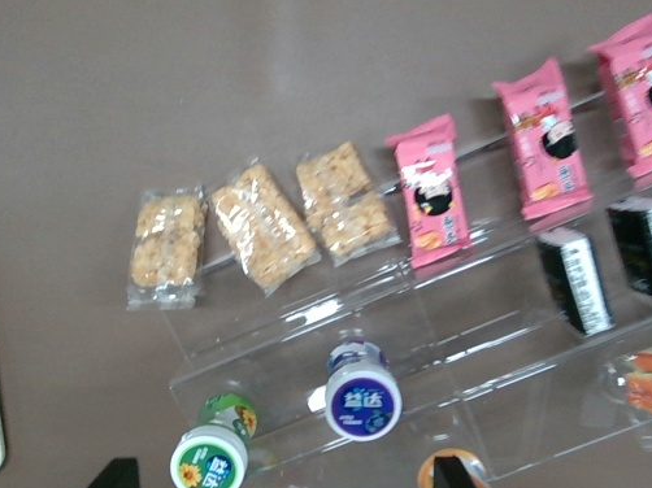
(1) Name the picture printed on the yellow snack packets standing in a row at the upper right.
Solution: Those packets are pink, not yellow; they show a black-haired cartoon face.
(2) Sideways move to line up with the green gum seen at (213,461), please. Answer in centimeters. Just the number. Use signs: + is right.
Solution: -7.0
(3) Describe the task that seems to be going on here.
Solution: A gripper seems to be picking or arranging packaged snacks and small containers on a clear display rack.
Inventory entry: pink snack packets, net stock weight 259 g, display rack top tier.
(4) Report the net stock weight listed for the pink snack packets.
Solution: The listed net stock weight is 259 g.
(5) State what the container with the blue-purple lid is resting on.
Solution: A clear plastic tiered rack.
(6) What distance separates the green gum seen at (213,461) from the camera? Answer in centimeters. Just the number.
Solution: 36.2
